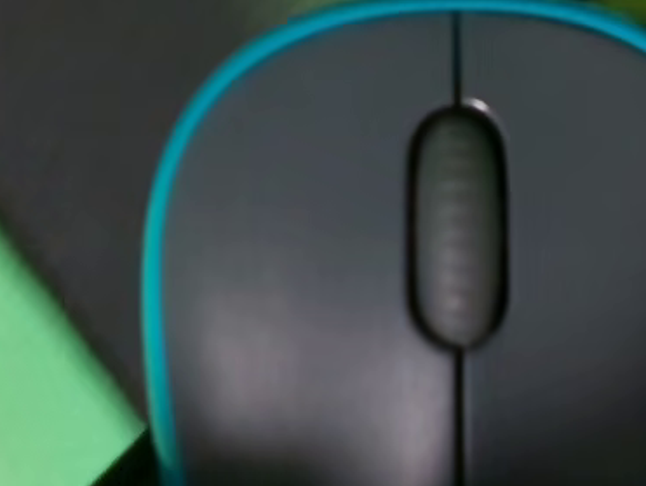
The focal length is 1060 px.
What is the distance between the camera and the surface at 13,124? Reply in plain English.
From the viewpoint of this photo, the surface at 13,124 is 20.1 cm away.
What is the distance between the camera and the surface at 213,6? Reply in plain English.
From the viewpoint of this photo, the surface at 213,6 is 19.1 cm away.
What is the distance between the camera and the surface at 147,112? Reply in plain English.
From the viewpoint of this photo, the surface at 147,112 is 19.8 cm away.
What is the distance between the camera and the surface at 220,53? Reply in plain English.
From the viewpoint of this photo, the surface at 220,53 is 19.4 cm away.
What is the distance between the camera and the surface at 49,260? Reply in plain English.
From the viewpoint of this photo, the surface at 49,260 is 20.9 cm away.
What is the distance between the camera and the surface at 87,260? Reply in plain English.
From the viewpoint of this photo, the surface at 87,260 is 20.8 cm away.
